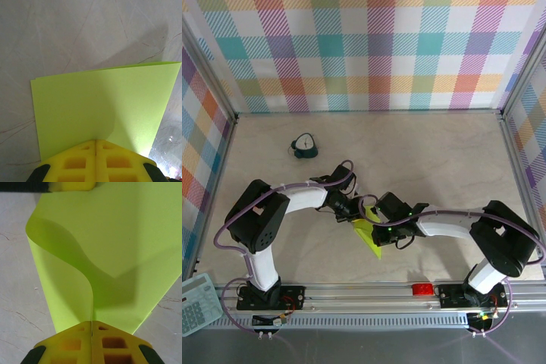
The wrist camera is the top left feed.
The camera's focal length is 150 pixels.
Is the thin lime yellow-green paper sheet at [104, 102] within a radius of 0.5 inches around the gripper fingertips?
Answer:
nope
